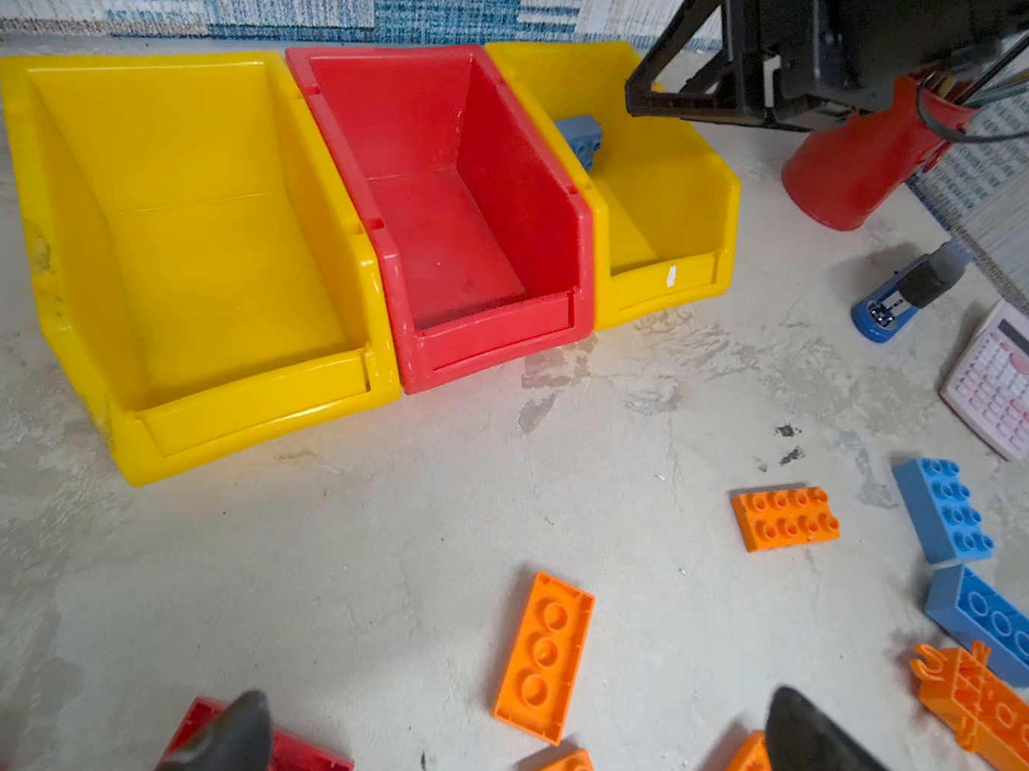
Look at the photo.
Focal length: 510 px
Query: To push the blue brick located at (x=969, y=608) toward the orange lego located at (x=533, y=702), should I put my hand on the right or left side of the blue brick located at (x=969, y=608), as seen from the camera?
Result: right
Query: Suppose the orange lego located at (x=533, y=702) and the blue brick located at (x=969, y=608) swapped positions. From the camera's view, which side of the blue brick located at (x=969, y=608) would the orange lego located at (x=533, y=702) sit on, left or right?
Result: right
